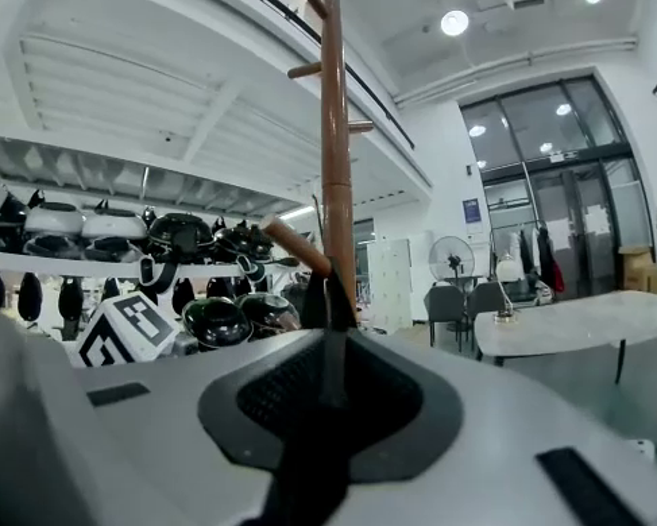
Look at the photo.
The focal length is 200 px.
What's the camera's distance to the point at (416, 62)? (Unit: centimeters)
299.8 cm.
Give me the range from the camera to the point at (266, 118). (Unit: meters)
1.679 m.
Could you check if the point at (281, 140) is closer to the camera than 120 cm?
No.
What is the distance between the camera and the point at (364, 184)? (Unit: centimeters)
356.6 cm.
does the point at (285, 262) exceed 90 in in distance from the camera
No.
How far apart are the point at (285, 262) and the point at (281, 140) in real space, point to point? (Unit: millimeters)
1809 mm.
